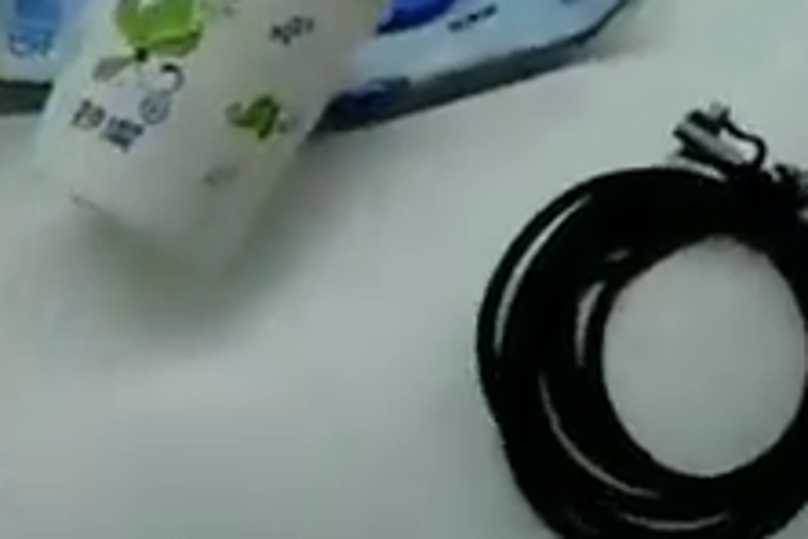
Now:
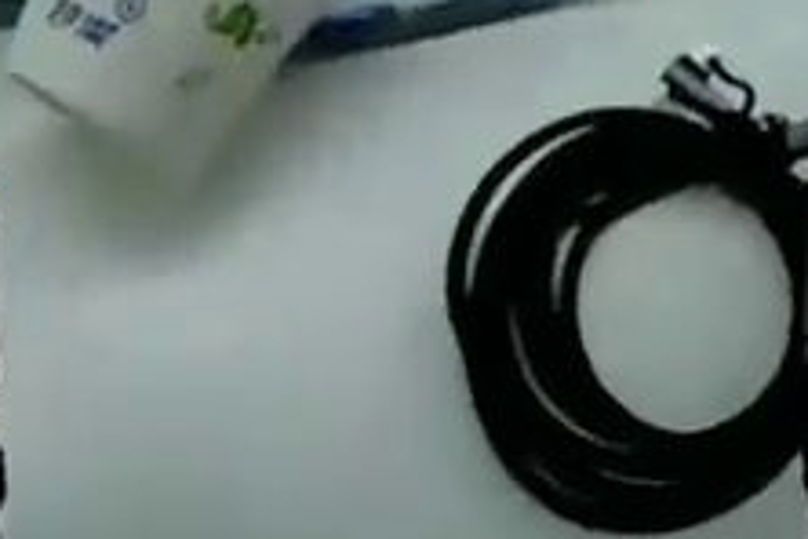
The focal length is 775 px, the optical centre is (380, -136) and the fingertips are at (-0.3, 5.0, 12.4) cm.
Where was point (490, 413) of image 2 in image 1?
[524, 470]
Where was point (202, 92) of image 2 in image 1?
[228, 187]
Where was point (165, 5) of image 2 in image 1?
[188, 105]
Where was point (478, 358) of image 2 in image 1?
[509, 418]
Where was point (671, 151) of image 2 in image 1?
[687, 205]
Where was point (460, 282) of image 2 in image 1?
[489, 345]
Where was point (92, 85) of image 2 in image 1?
[120, 187]
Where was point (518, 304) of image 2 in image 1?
[547, 366]
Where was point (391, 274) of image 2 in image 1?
[417, 342]
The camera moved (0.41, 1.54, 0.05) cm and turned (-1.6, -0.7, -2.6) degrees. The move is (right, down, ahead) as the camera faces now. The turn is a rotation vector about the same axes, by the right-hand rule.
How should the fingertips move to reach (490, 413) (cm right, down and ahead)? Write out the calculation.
Match in image 1: (524, 470)
Lens distortion: too large to triangulate
Estimated depth ≈ 13.5 cm
Right of the camera ≈ 2.4 cm
Down from the camera ≈ 11.8 cm
From the fingertips = (right, down, depth) - fingertips = (2.4, 11.8, 13.5) - (-0.3, 5.0, 12.4) = (2.7, 6.8, 1.1) cm
Would the fingertips close on that exact spot? no
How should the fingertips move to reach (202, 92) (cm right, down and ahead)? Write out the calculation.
Match in image 1: (228, 187)
Lens distortion: too large to triangulate
Estimated depth ≈ 15.8 cm
Right of the camera ≈ -3.8 cm
Down from the camera ≈ 4.9 cm
From the fingertips = (right, down, depth) - fingertips = (-3.8, 4.9, 15.8) - (-0.3, 5.0, 12.4) = (-3.5, -0.1, 3.4) cm
Would the fingertips close on that exact spot? no
